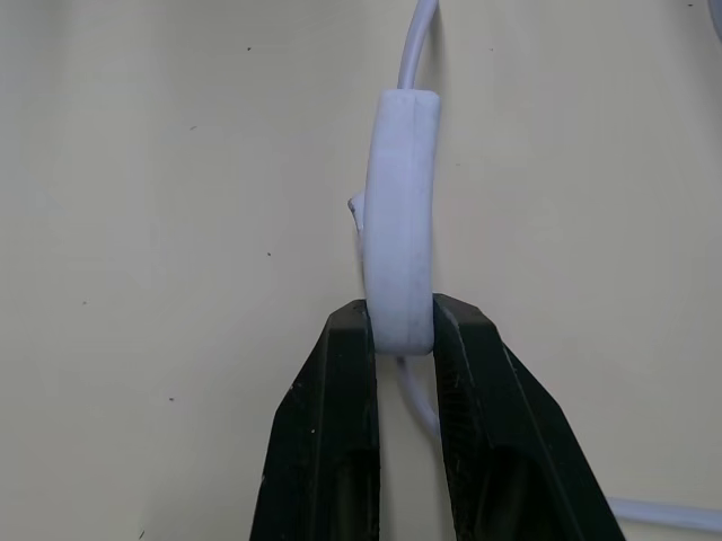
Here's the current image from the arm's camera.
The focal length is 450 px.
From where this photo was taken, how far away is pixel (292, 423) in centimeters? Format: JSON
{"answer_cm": 6.6}
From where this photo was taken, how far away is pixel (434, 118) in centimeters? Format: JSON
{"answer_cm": 9.6}
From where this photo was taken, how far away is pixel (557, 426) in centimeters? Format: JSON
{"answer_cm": 6.3}
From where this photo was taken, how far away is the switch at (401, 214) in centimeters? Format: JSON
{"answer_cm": 9.0}
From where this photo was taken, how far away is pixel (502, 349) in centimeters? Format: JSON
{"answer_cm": 7.2}
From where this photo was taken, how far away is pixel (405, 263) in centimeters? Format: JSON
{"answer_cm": 8.7}
